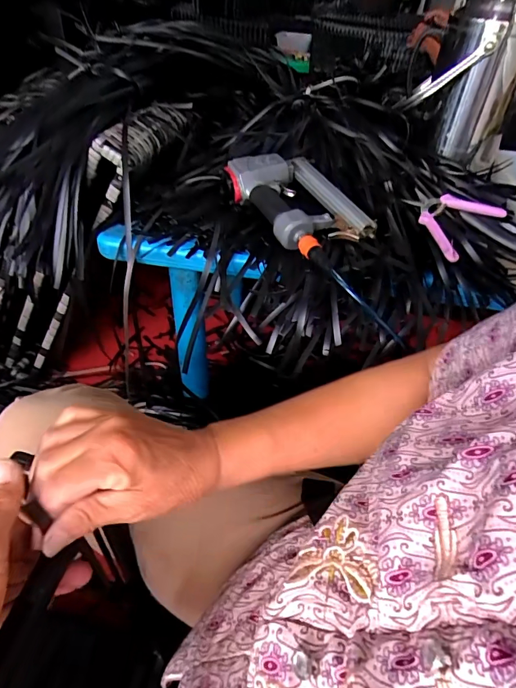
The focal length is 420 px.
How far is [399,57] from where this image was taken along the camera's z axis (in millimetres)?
1698

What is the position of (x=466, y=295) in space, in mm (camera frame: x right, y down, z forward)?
(305, -71, 611)

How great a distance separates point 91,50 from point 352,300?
0.782m

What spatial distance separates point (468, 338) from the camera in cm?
31.9

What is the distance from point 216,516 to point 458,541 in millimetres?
248

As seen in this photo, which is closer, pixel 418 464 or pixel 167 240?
pixel 418 464

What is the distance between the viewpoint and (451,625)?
0.161 metres

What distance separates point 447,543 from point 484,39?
76.5 centimetres

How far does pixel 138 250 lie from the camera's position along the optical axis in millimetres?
658

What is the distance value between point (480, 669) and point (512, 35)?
2.704 ft

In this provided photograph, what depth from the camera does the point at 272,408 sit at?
351mm

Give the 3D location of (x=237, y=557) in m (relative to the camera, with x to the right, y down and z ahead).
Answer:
(-0.018, 0.187, 0.373)

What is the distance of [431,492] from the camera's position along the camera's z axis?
0.644 feet

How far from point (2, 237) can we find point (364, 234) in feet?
1.848

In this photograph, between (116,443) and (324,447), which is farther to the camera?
(324,447)

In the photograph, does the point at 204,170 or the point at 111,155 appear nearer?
the point at 111,155

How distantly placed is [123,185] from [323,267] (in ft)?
1.114

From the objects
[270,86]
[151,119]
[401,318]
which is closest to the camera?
[401,318]

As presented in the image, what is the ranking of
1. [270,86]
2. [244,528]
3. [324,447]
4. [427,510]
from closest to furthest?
[427,510]
[324,447]
[244,528]
[270,86]

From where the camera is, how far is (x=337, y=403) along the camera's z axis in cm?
35.0

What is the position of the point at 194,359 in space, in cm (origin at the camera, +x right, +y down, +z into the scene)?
(-13.5, 3.3, 89.7)

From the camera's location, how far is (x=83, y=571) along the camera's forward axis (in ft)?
1.006

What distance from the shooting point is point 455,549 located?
177 millimetres
